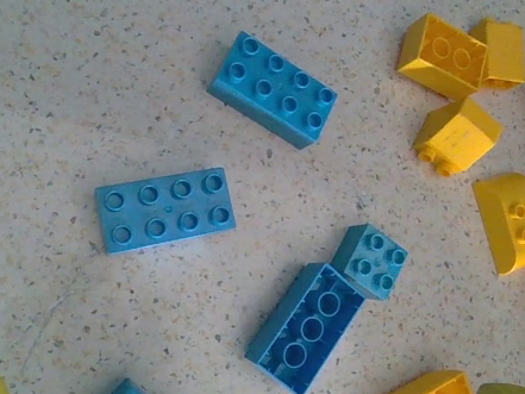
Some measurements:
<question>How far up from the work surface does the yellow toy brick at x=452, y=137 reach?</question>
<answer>0.032 m.</answer>
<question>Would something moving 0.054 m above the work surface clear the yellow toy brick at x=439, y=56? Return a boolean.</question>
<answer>True</answer>
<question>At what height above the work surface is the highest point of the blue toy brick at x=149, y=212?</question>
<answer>0.024 m.</answer>
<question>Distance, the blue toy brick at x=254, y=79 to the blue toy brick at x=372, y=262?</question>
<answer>0.117 m.</answer>
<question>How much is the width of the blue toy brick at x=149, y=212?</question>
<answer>0.030 m.</answer>
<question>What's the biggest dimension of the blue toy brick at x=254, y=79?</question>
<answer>0.061 m.</answer>
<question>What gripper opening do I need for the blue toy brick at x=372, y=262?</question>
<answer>0.036 m.</answer>
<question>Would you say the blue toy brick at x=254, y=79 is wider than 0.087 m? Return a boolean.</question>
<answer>False</answer>
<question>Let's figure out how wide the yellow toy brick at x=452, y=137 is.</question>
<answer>0.041 m.</answer>
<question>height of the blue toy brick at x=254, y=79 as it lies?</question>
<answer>0.024 m.</answer>
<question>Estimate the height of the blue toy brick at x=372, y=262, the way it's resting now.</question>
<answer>0.024 m.</answer>
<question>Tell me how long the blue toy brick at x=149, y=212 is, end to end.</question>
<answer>0.063 m.</answer>
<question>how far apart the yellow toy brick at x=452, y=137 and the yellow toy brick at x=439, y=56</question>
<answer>0.049 m.</answer>
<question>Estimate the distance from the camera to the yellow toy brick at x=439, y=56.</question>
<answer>0.275 m.</answer>
